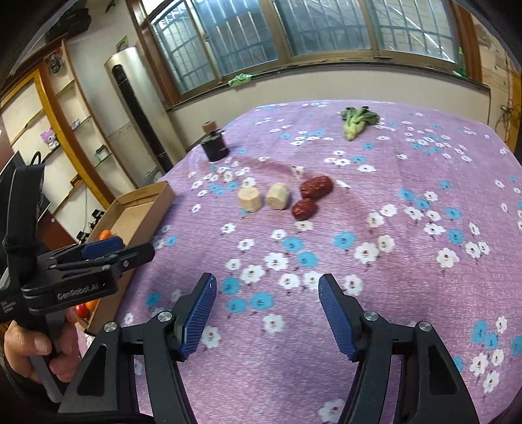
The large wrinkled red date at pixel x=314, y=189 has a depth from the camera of 24.2 cm.
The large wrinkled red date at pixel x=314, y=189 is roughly 2.6 cm across.
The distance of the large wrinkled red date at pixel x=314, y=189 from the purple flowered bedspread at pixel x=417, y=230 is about 13.6 cm.
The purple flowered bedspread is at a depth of 17.7 cm.
